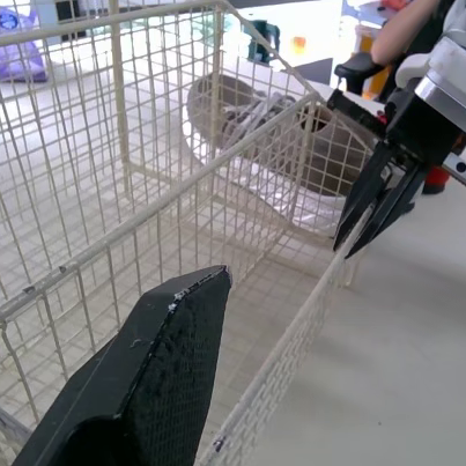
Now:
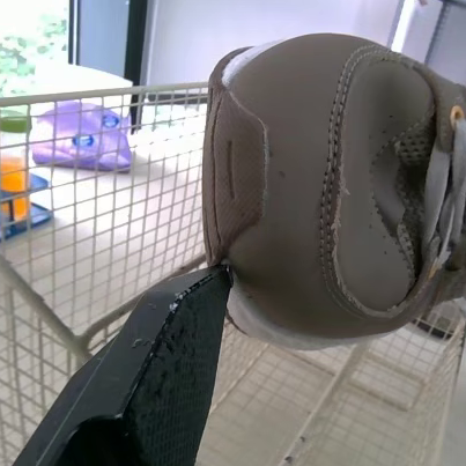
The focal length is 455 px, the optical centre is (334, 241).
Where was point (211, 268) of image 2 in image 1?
on the gripper
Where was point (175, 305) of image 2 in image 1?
on the gripper
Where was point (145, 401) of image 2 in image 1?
on the gripper
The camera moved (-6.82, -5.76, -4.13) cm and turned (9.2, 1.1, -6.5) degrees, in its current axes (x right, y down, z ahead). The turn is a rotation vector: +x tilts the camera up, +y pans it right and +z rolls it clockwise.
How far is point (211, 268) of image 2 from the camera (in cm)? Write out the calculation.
Match in image 1: it moves with the camera, so can't triangulate
Depth by eye ≈ 8.7 cm
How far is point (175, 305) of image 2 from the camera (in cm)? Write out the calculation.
Match in image 1: it moves with the camera, so can't triangulate
Depth by eye ≈ 7.2 cm
